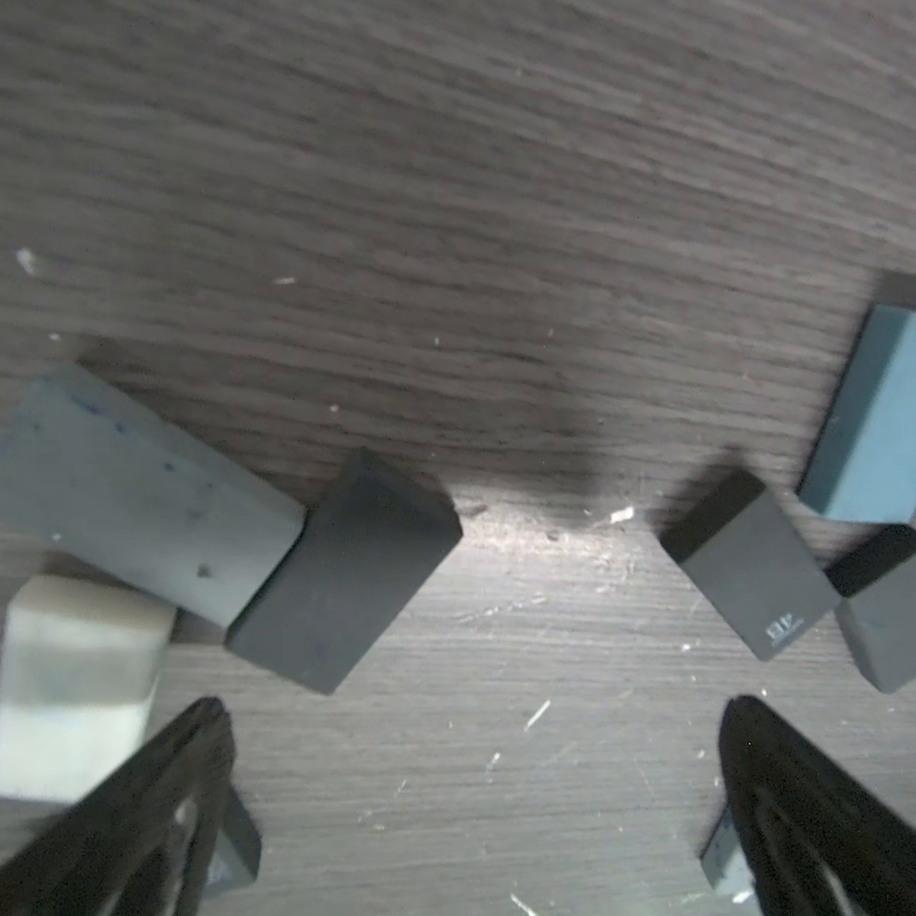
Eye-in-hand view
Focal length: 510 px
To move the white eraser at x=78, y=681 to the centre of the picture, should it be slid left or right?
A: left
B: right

B

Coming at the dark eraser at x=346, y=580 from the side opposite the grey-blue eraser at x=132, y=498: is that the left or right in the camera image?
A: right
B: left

A

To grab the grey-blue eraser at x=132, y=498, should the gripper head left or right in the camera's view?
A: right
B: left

B

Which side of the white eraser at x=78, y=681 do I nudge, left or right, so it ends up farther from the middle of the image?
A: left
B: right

B

